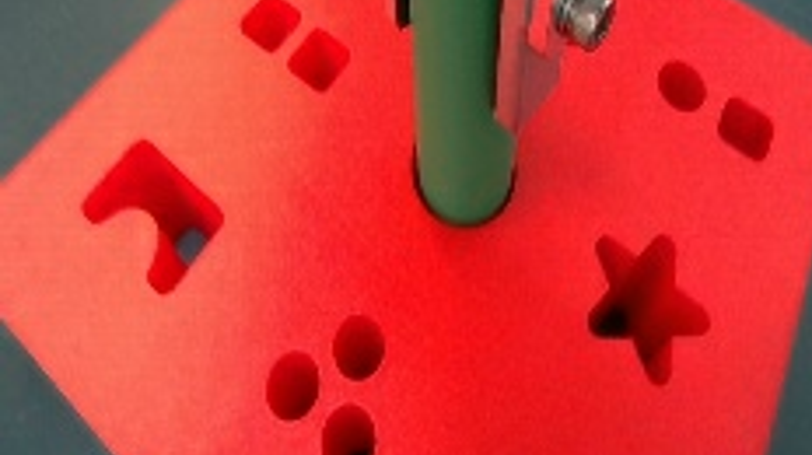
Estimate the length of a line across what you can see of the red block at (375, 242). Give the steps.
Actual span ≈ 24.6 cm
Edges: (32, 156), (789, 346)
Span in the image = √((789 − 32)² + (346 − 156)²) = 780 px
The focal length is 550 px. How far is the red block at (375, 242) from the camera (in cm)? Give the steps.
Distance from the camera = focal length × actual span / span in the image = 550 × 24.6 / 780 = 17.3 cm
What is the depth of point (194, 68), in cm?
19.7
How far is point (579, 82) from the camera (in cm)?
20.2
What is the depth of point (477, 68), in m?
0.134
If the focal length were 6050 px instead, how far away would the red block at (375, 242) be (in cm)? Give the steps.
Distance from the camera = focal length × actual span / span in the image = 6050 × 24.6 / 780 = 190.8 cm
